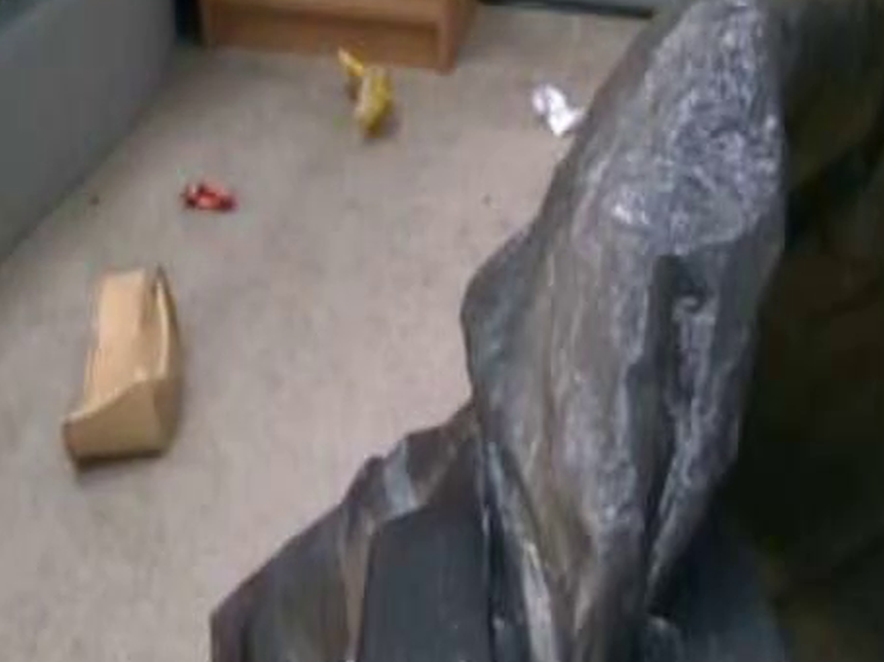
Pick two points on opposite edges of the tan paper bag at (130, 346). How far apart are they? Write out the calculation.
Real size ~ 17.7 cm
Opposite edges: (117, 461), (139, 269)
Size in pixels = sqrt((139 - 117)**2 + (461 - 269)**2) = 193 px
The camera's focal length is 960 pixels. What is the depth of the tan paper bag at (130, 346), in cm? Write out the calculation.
Depth = focal length * real size / size in pixels = 960 * 17.7 / 193 = 88.0 cm
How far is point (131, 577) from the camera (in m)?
0.751
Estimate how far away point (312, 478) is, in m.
0.829
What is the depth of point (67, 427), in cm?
81.1
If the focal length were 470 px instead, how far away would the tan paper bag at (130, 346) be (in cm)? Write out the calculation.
Depth = focal length * real size / size in pixels = 470 * 17.7 / 193 = 43.1 cm
